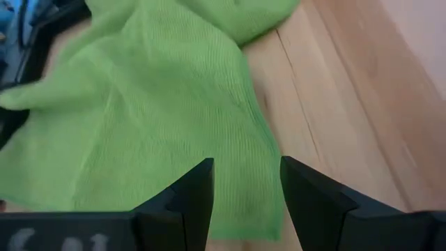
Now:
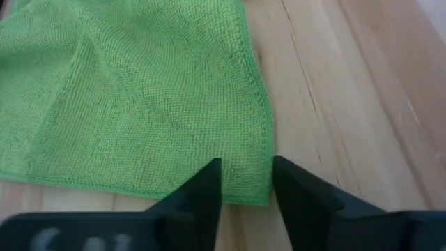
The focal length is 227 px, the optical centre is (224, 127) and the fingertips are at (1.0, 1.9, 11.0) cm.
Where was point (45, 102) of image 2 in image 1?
[85, 147]
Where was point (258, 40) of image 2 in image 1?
[264, 88]
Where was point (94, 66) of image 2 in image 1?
[124, 114]
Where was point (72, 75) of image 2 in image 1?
[106, 123]
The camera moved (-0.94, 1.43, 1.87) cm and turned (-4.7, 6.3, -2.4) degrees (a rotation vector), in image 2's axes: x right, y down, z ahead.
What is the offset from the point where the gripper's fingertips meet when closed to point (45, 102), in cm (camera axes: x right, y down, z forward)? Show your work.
Same point in image 1: (85, 147)
Lens distortion: small
Without the rotation = (85, 147) rotated by (4.7, -6.3, 2.4) degrees = (48, 122)
Shift in y = 122 - 102 = 20 px
Pixels from centre = 122 - 127 = -5 px
Depth = (focal length * move down - pixels from centre * move ahead) / shift = (227 * 1.43 - (-5) * 1.87) / 20 = (324.61 - (-9.35)) / 20 = 333.96 / 20 = 16.7 cm
Right of the camera: about -13.4 cm
Down from the camera: about -1.9 cm
Offset = (right, down, depth) - fingertips = (-13.4, -1.9, 16.7) - (1.0, 1.9, 11.0) = (-14.4, -3.8, 5.7) cm
Between the fingers? no
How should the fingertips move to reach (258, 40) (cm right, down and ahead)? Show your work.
Same point in image 1: (264, 88)
Lens distortion: small
Without the rotation = (264, 88) rotated by (4.7, -6.3, 2.4) degrees = (241, 70)
Shift in y = 70 - 40 = 30 px
Pixels from centre = 70 - 127 = -57 px
Depth = (focal length * move down - pixels from centre * move ahead) / shift = (227 * 1.43 - (-57) * 1.87) / 30 = (324.61 - (-106.59)) / 30 = 431.2 / 30 = 14.4 cm
Right of the camera = (x - centre x) * depth / focal length = (258 - 224) * 14.4 / 227 = 2.2 cm
Down from the camera = (y - centre y) * depth / focal length = (40 - 127) * 14.4 / 227 = -5.5 cm
Offset = (right, down, depth) - fingertips = (2.2, -5.5, 14.4) - (1.0, 1.9, 11.0) = (1.2, -7.4, 3.4) cm
Between the fingers? no
